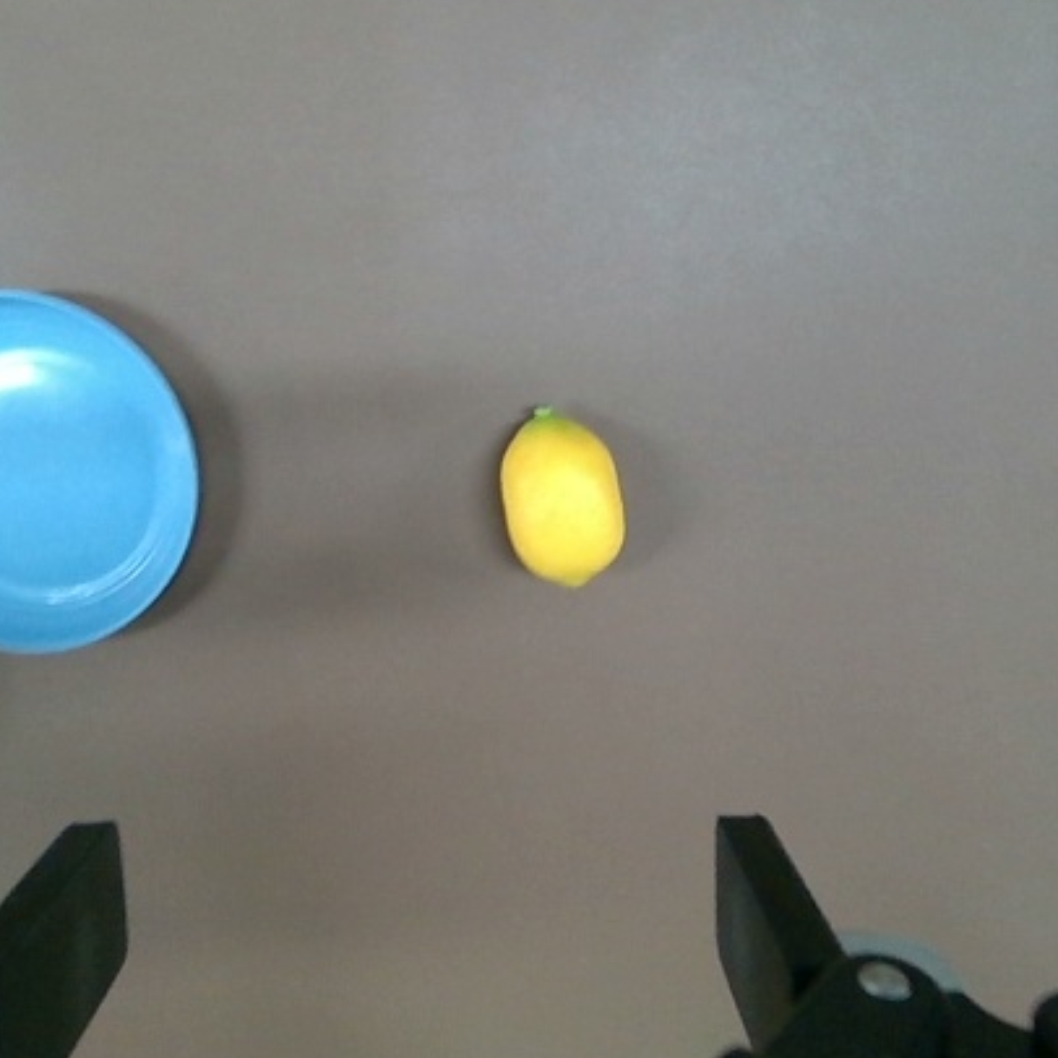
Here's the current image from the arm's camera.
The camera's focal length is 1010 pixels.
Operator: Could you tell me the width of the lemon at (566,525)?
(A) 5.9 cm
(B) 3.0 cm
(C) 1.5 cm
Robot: (A) 5.9 cm
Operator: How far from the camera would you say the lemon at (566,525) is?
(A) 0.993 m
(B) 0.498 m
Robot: (B) 0.498 m
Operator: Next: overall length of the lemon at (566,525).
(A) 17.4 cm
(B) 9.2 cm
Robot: (B) 9.2 cm
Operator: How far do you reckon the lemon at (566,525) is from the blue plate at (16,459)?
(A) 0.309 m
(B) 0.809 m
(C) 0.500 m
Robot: (A) 0.309 m
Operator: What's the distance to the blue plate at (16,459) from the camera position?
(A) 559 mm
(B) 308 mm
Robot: (A) 559 mm
